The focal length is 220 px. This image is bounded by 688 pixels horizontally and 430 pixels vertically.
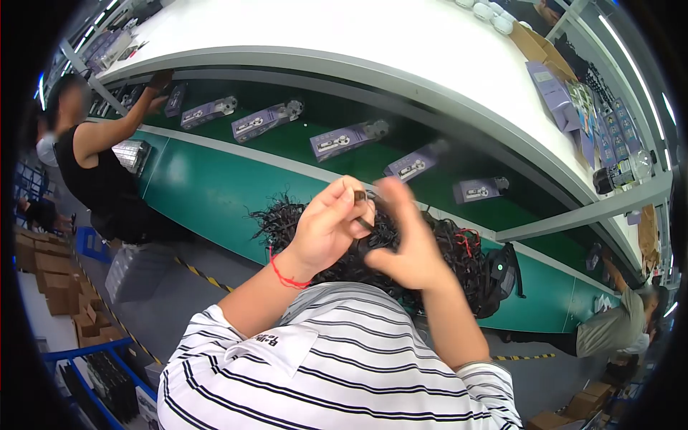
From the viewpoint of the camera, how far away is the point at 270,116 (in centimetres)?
76.1

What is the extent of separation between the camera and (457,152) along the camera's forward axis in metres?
0.752

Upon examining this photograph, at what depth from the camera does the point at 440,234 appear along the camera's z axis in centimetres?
68.3

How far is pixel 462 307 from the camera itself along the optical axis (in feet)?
0.996

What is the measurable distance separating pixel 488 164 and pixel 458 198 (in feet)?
0.725

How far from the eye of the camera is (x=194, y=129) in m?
0.807

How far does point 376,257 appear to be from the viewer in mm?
257

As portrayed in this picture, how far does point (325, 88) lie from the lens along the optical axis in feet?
2.594

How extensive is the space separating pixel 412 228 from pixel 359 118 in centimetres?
71.6

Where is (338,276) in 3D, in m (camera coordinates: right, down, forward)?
(-0.034, 0.177, 0.642)

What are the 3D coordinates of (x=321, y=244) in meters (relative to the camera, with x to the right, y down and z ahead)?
(-0.032, 0.031, 0.245)

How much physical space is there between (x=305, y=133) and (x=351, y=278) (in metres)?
0.581

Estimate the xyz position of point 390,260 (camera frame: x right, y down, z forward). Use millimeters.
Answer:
(50, 53, 265)

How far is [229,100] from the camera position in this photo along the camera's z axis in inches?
31.28

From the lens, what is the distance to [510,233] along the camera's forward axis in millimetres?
734

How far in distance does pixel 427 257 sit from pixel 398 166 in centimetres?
50.3

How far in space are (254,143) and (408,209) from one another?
29.06 inches
